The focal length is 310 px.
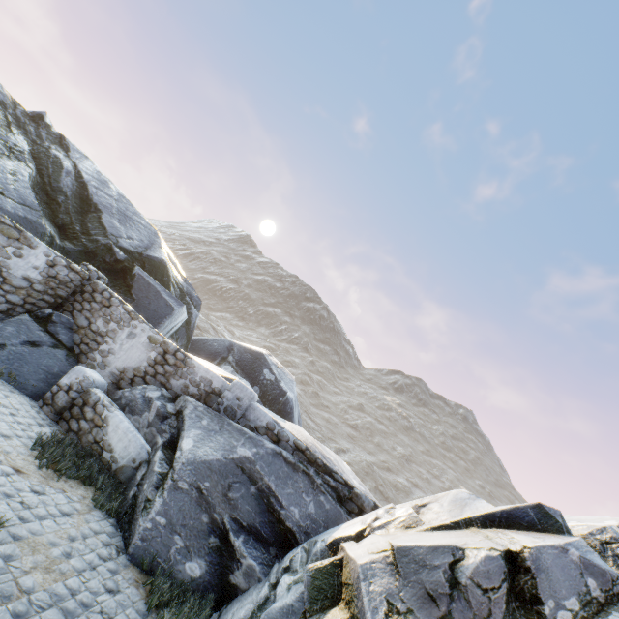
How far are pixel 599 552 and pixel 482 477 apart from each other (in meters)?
88.0

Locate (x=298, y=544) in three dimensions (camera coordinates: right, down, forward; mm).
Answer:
(-220, 4645, 6129)

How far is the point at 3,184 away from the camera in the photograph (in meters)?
9.65

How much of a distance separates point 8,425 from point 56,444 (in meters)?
0.91

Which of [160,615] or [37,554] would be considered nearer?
[37,554]

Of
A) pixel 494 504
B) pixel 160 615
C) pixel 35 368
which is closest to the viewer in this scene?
pixel 160 615

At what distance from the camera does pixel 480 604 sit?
336 centimetres

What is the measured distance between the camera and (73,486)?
5.70 m

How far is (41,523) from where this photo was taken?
448cm

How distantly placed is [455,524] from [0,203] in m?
13.4

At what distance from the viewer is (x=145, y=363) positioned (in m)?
8.57

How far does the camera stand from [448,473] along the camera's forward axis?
60.9 metres

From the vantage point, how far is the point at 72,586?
3.96m

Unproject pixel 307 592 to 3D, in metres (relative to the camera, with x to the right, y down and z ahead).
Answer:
(-0.03, 4.01, 4.38)

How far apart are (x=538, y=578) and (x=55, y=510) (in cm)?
677

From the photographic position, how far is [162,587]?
4797mm

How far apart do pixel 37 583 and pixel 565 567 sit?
6.26 metres

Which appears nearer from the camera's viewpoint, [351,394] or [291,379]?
[291,379]

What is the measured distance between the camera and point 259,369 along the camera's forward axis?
59.2 feet

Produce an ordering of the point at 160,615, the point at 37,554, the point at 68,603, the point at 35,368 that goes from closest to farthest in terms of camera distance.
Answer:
the point at 68,603 → the point at 37,554 → the point at 160,615 → the point at 35,368

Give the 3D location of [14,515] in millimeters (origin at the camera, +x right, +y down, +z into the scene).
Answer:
(-4106, 2856, 4301)

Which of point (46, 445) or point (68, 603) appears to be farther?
point (46, 445)

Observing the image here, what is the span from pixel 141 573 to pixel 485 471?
311 feet
